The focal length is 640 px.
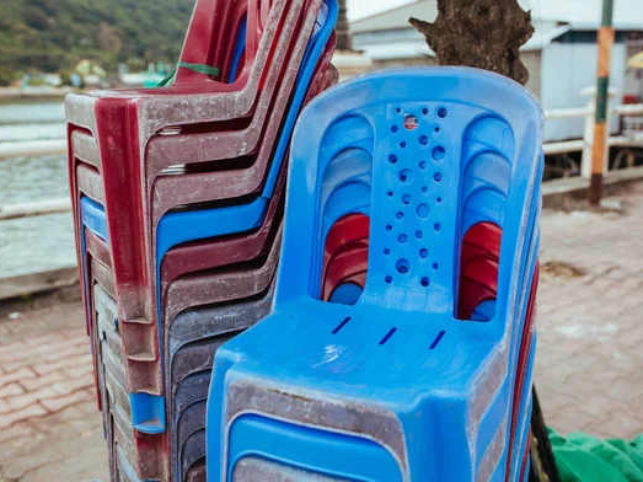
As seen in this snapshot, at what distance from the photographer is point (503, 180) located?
1.26m

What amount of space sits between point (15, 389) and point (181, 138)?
2.17 meters

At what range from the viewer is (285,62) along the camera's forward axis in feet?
4.71

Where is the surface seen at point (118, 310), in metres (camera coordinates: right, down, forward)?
(-0.42, 0.14, 1.31)

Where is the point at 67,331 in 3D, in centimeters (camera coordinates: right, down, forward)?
(-142, 50, 356)

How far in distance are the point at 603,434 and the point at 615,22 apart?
1485 centimetres

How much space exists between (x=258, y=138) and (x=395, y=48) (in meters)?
13.7

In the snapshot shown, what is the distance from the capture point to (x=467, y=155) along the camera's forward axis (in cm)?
130

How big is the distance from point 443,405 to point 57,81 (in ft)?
78.6

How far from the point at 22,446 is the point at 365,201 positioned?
187 centimetres

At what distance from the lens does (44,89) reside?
21894mm

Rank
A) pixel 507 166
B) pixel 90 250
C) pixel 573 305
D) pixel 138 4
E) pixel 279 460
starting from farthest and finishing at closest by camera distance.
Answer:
pixel 138 4 → pixel 573 305 → pixel 90 250 → pixel 507 166 → pixel 279 460

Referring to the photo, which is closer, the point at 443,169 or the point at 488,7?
the point at 443,169

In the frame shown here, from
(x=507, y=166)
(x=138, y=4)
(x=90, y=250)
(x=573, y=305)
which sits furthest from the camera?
(x=138, y=4)

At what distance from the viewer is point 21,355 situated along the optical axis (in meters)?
3.25

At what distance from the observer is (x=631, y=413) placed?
8.72 feet

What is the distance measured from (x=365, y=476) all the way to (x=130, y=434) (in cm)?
68

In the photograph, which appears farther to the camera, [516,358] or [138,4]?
[138,4]

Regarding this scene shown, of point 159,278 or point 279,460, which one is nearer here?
point 279,460

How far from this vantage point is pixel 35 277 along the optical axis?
3971mm

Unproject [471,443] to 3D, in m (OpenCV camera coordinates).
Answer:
(0.21, 0.29, 0.92)

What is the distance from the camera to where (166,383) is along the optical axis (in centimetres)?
135

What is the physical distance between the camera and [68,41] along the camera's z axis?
28444 millimetres
